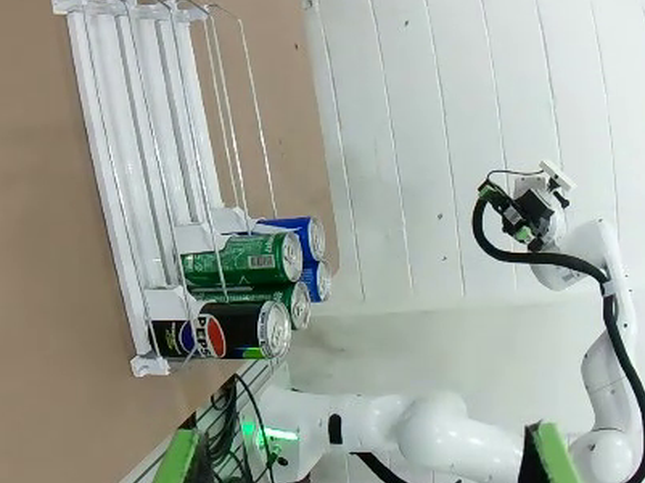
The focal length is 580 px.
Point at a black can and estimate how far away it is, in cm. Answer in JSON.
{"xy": [251, 330], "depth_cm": 52.3}
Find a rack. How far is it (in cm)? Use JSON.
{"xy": [132, 41], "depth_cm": 57.5}
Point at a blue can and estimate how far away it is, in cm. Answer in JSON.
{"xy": [308, 227], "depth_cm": 64.6}
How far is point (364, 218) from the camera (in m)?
2.074
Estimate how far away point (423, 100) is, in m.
1.881
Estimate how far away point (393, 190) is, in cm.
200.3
